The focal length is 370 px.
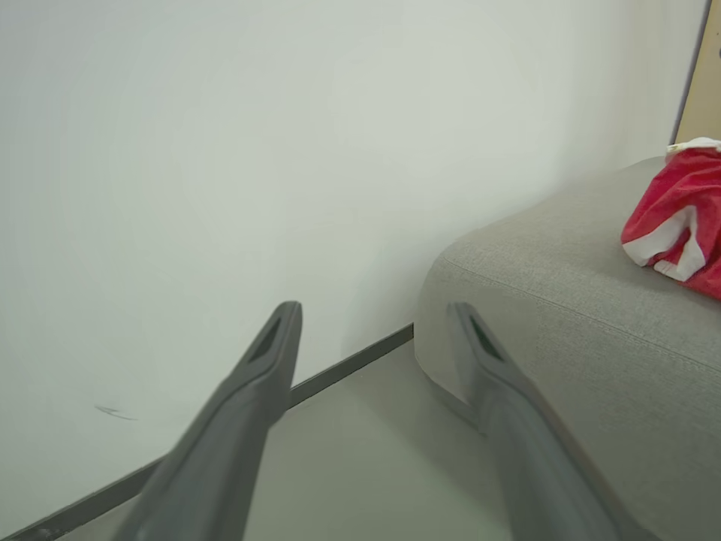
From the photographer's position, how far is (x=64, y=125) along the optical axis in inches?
18.33

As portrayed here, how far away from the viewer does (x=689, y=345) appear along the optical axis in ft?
1.177

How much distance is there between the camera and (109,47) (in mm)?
464

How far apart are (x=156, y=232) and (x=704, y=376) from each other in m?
0.712

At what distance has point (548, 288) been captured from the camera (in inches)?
18.89

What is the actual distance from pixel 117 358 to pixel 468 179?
0.798 meters

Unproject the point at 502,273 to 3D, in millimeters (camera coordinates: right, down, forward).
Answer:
(210, 5, 532)

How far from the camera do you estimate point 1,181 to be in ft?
1.472

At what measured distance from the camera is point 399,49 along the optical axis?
667 millimetres

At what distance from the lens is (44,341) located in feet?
1.702

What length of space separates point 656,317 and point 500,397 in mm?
448

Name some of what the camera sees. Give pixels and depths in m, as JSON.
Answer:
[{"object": "seat", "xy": [577, 315], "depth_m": 0.441}]

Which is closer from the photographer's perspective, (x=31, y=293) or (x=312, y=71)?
(x=31, y=293)

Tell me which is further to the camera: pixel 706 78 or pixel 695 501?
pixel 706 78

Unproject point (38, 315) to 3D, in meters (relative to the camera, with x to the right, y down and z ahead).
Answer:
(-0.440, 0.061, 0.506)

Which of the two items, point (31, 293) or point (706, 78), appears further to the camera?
point (706, 78)

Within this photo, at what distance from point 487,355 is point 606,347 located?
425 millimetres

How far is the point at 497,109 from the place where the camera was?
2.800ft
